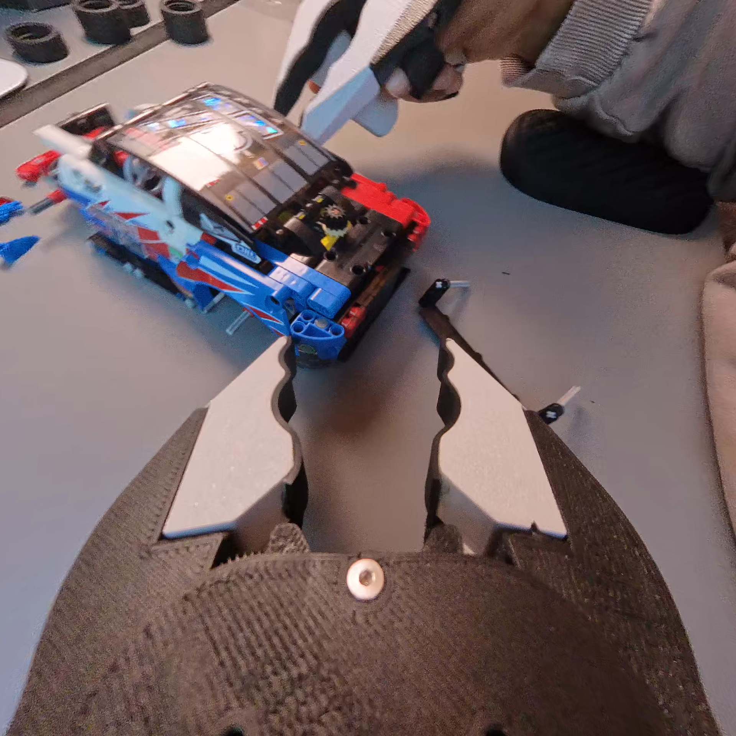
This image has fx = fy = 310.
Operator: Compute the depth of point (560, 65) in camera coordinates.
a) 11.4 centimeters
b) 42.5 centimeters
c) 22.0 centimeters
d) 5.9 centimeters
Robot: c
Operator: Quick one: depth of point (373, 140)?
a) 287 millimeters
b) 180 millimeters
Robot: a
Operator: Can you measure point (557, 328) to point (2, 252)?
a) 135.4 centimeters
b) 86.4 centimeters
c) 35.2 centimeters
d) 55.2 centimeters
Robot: c
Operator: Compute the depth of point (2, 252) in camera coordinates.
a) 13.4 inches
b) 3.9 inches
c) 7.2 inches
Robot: c
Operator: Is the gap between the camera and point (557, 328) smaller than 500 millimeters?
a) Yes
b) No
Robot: a
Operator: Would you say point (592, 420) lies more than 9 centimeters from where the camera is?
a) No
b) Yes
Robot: b
